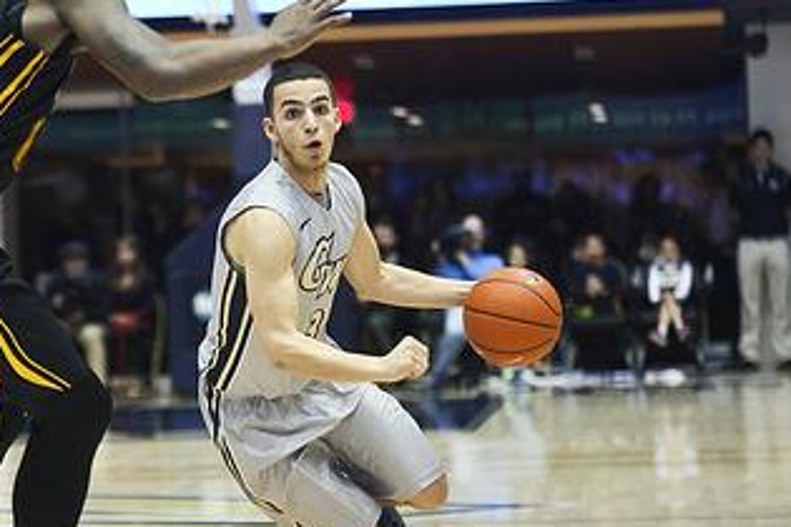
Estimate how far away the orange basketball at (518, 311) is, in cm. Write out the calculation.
Endpoints: (462, 314), (562, 314)
Real size ≈ 26.6 cm
Size in pixels = 562 − 462 = 100 px
Focal length ≈ 1940 px
Distance = focal length × real size ÷ size in pixels = 1940 × 26.6 ÷ 100 = 516.0 cm
